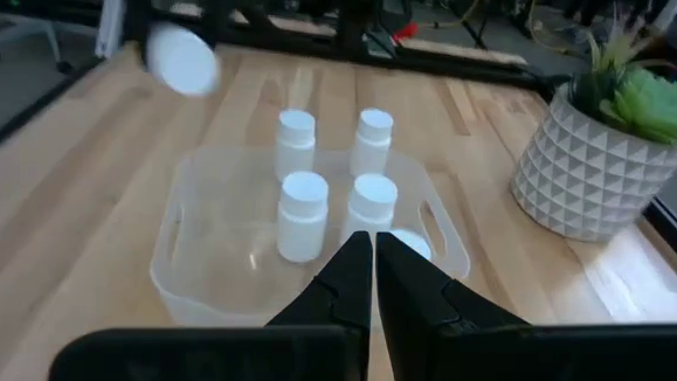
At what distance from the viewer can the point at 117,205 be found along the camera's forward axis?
35.2 centimetres

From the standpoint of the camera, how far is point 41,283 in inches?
11.15

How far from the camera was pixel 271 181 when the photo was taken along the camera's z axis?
406 millimetres

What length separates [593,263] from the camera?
382mm

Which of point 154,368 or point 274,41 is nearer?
point 154,368

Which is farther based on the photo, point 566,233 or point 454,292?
point 566,233

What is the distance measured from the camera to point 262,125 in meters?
0.489

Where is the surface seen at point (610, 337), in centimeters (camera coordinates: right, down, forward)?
(2.6, 1.4, 3.5)

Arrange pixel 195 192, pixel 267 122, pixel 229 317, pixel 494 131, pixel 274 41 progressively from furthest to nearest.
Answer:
1. pixel 274 41
2. pixel 494 131
3. pixel 267 122
4. pixel 195 192
5. pixel 229 317

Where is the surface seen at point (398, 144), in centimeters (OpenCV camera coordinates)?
(7.9, -6.1, 50.3)

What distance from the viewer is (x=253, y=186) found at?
0.397m

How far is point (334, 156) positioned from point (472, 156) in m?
0.189

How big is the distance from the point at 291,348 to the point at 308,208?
0.253m

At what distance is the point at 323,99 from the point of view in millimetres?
565

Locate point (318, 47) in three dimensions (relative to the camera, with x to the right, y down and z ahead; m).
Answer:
(-0.035, -0.253, 0.671)

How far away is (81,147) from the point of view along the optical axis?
0.404 m

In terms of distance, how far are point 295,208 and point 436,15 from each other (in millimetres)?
4085

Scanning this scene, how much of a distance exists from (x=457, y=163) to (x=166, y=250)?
0.351 metres

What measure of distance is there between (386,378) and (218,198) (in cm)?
22.5

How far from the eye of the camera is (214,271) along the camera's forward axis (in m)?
0.313

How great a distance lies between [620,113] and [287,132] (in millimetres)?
305

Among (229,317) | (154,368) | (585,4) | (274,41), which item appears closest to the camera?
(154,368)

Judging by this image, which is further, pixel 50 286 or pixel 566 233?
pixel 566 233
